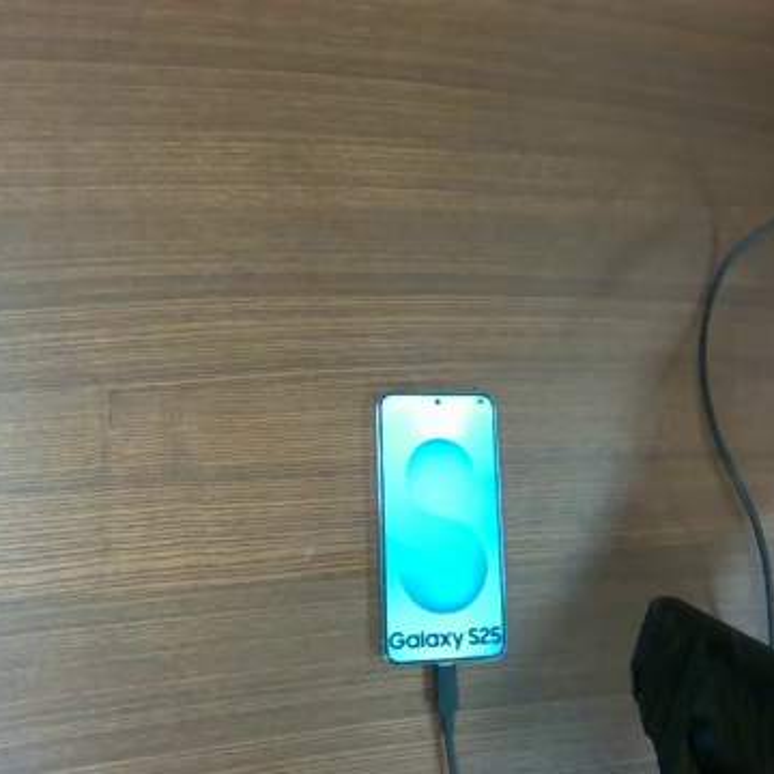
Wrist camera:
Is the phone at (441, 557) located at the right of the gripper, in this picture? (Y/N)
Y
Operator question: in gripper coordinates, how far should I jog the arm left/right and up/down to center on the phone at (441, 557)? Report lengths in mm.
76 right, 179 down
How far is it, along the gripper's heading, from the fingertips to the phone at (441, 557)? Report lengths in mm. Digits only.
232
